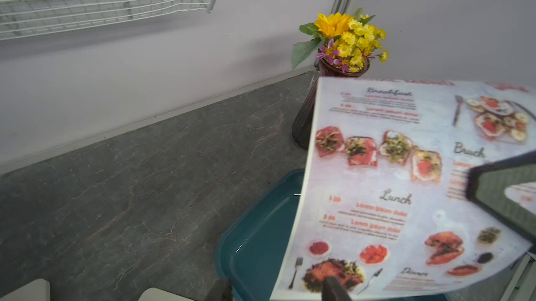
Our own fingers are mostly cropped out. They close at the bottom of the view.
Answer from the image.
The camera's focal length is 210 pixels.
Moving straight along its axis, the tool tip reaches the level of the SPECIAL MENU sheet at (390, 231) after 35 millimetres.
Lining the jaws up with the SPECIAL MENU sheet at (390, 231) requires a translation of 70 millimetres to the right and 1 millimetre up.
